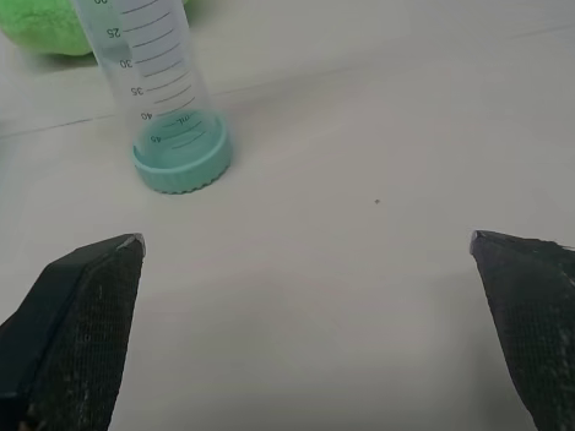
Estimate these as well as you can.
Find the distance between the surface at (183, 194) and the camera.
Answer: 18 cm
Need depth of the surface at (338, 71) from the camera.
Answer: 22 cm
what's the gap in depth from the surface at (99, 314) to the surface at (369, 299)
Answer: 5 cm
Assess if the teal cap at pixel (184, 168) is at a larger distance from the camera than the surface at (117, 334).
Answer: Yes
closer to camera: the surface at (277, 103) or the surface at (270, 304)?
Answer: The surface at (270, 304)
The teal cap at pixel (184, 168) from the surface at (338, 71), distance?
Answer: 9 cm
